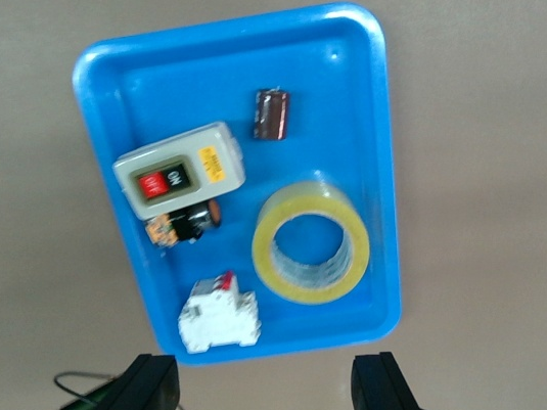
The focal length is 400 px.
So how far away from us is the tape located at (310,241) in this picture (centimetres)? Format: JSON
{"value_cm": 41.8}
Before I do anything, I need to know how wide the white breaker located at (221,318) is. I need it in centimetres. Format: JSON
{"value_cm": 8.0}
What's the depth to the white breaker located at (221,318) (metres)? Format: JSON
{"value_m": 0.408}
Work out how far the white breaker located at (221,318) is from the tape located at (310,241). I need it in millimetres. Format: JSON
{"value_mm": 121}
